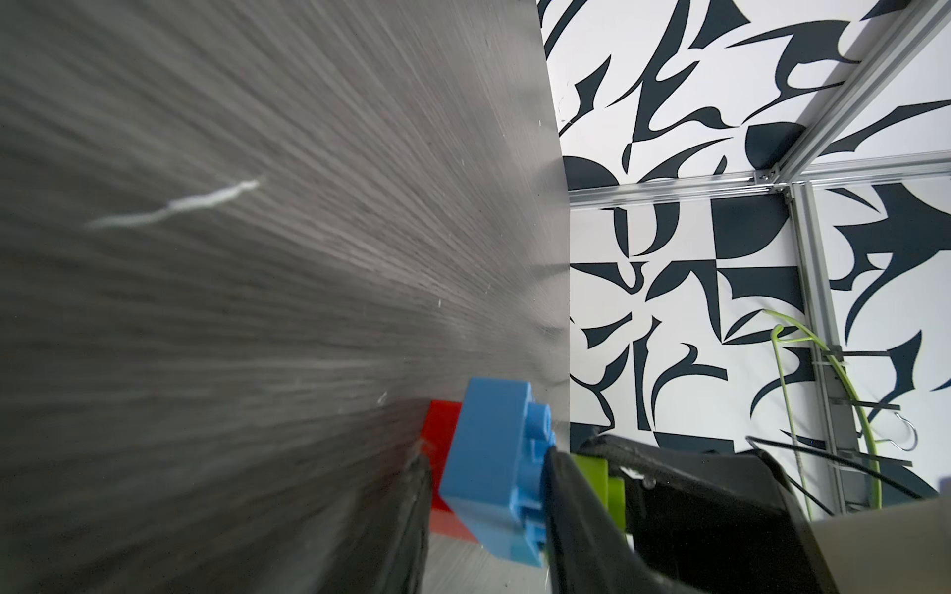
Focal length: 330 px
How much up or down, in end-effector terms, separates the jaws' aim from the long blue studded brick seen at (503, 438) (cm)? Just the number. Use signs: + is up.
1.8
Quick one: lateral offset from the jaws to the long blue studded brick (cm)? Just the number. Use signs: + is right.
0.5
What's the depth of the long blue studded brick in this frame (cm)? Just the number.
8.4
